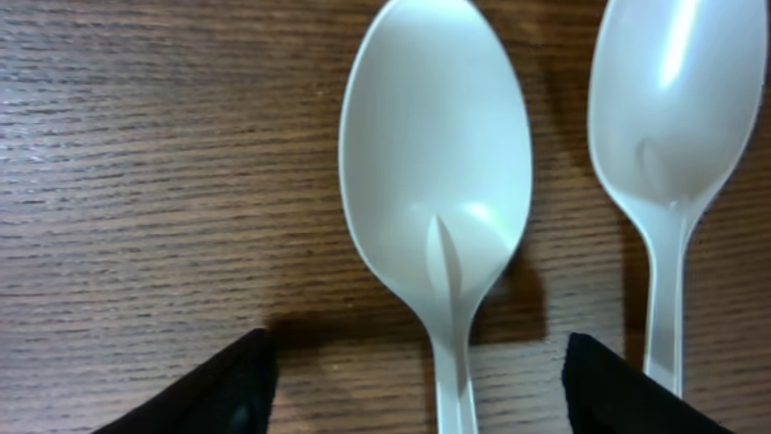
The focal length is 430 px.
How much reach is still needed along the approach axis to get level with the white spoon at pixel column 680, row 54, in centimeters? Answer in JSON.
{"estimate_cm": 2.1}
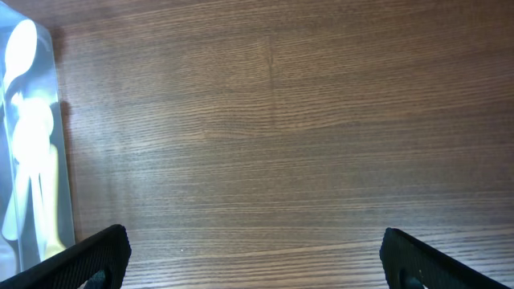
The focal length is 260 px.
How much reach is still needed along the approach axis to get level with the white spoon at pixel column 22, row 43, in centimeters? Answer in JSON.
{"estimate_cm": 21.9}
